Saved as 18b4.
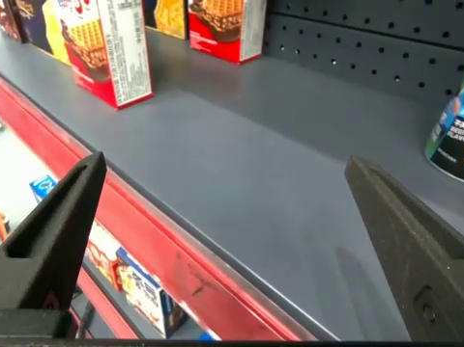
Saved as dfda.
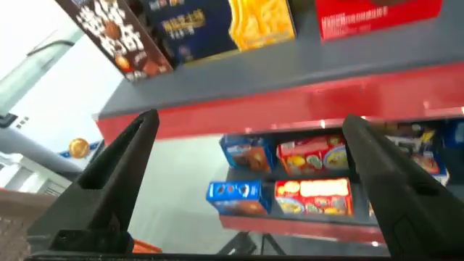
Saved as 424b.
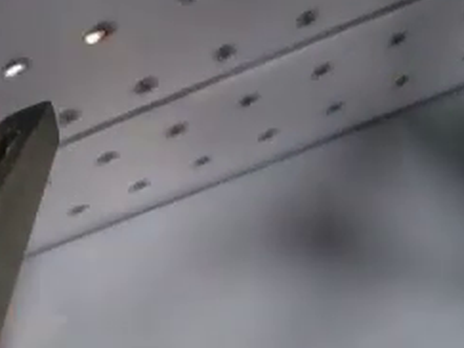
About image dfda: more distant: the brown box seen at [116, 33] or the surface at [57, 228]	brown box seen at [116, 33]
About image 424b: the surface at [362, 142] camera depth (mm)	222
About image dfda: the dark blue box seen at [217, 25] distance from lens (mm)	278
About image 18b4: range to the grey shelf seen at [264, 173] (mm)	268
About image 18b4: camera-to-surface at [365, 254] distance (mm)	216
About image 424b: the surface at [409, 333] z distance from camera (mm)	191
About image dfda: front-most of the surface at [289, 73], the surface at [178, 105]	surface at [289, 73]
